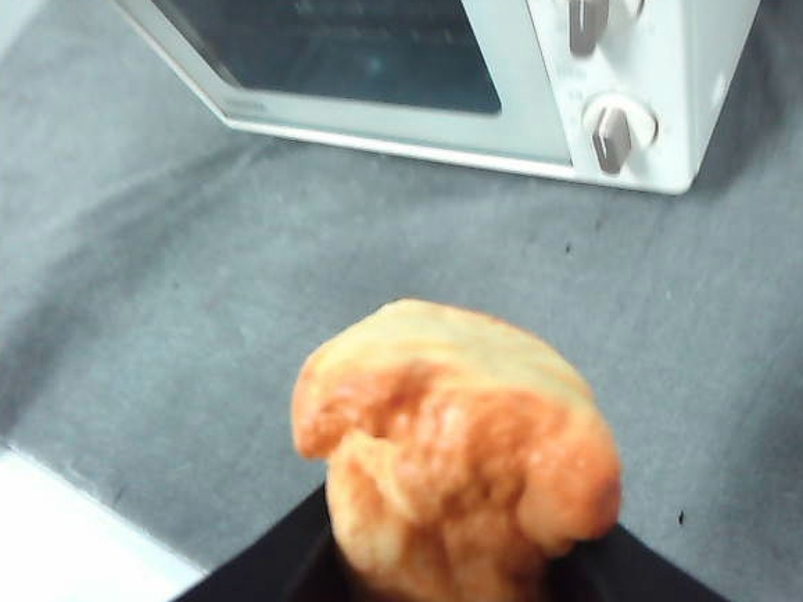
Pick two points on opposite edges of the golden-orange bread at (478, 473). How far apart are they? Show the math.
Physical span ~ 3.9 cm
Endpoints: (330, 517), (612, 434)
Span in the image = sqrt((612 - 330)**2 + (517 - 434)**2) = 294 px
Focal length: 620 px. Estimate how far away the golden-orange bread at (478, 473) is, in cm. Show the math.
Distance from the camera = focal length * physical span / span in the image = 620 * 3.9 / 294 = 8.2 cm
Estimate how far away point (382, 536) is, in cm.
7.8
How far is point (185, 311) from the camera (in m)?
0.468
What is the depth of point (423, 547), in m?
0.077
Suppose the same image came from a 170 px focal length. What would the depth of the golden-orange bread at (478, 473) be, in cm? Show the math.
Distance from the camera = focal length * physical span / span in the image = 170 * 3.9 / 294 = 2.3 cm
